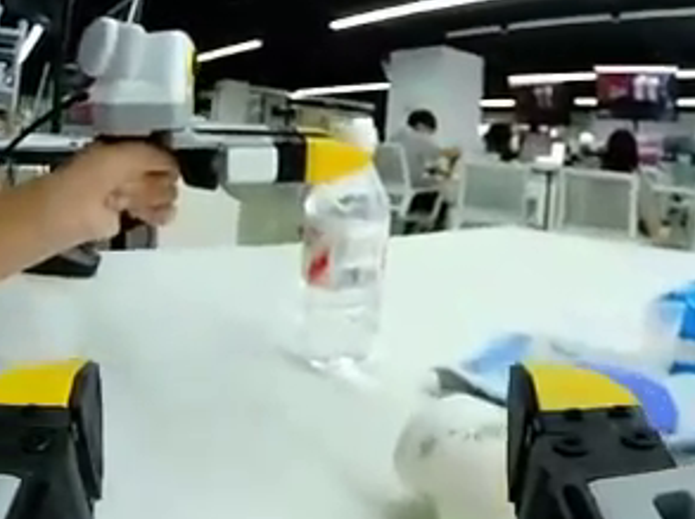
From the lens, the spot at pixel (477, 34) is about 181.3 in away.
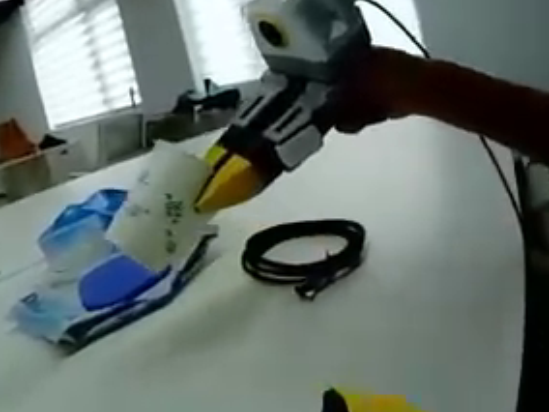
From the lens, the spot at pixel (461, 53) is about 79.3 in away.
